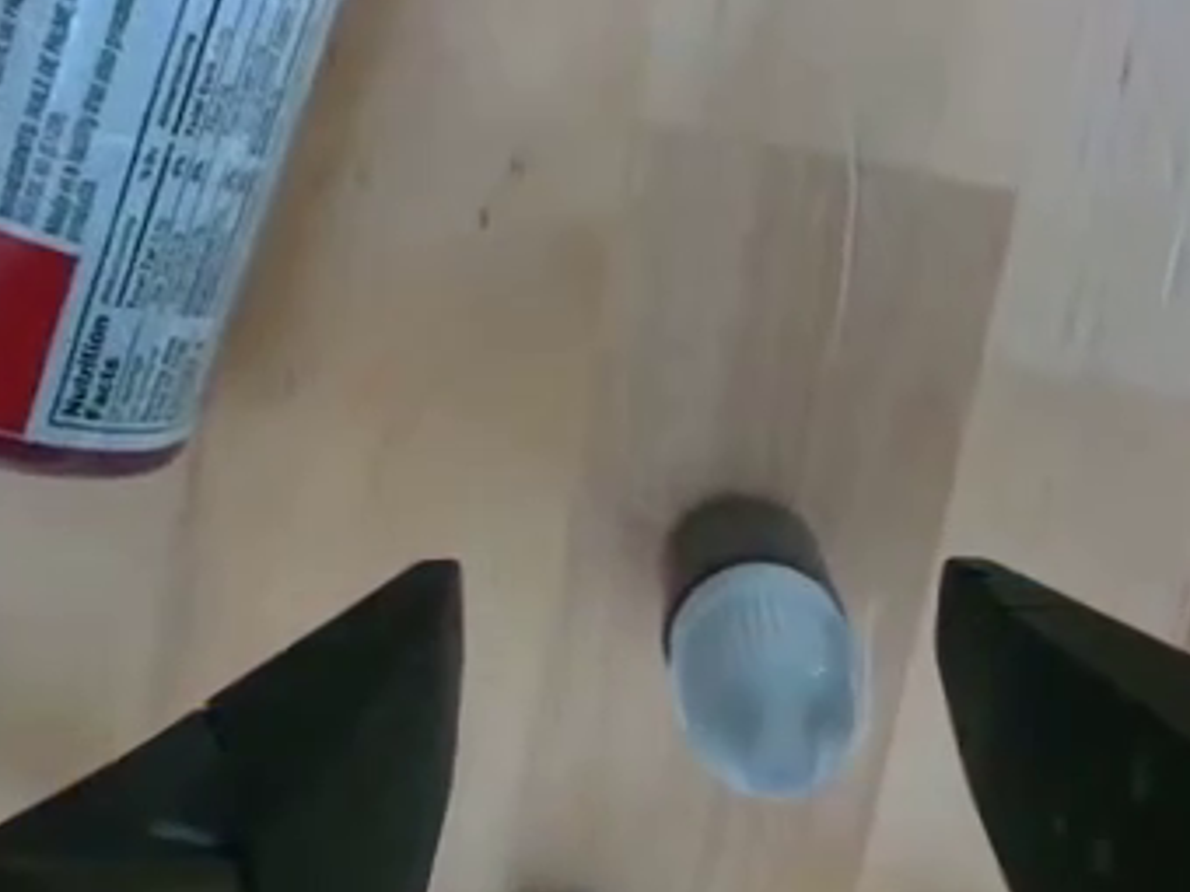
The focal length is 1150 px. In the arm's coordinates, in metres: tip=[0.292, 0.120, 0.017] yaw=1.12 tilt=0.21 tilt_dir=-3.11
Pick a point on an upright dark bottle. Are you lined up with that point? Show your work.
Upright dark bottle: at (754, 662)
Spot straight below the gripper: (727, 623)
Error right in the picture ≈ 0.003 m
Error up in the picture ≈ -0.001 m
Picture right, in the arm's axes = (cos(yaw), sin(yaw)) = (cos(1.12), sin(1.12)) = (0.436, 0.900)
Picture up, in the arm's axes = (-sin(yaw), cos(yaw)) = (-0.900, 0.436)
Move = error right * picture right + error up * picture up = 0.003 * (0.436, 0.900) + (-0.001) * (-0.900, 0.436) = (0.002, 0.002) m
Target = tip + move = (0.292, 0.120) + (0.002, 0.002) = (0.294, 0.122) m
Length of the move = sqrt(0.002^2 + 0.002^2) = 0.003 m
Lined up (within 0.02 m)? 0.003 < 0.02, so yes
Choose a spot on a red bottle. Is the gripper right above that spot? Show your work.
Red bottle: at (103, 138)
Spot straight below the gripper: (727, 623)
Error right in the picture ≈ -0.054 m
Error up in the picture ≈ 0.045 m
Picture right, in the arm's axes = (cos(yaw), sin(yaw)) = (cos(1.12), sin(1.12)) = (0.436, 0.900)
Picture up, in the arm's axes = (-sin(yaw), cos(yaw)) = (-0.900, 0.436)
Move = error right * picture right + error up * picture up = -0.054 * (0.436, 0.900) + 0.045 * (-0.900, 0.436) = (-0.064, -0.029) m
Target = tip + move = (0.292, 0.120) + (-0.064, -0.029) = (0.228, 0.091) m
Length of the move = sqrt((-0.064)^2 + (-0.029)^2) = 0.070 m
Lined up (within 0.02 m)? 0.070 >= 0.02, so no
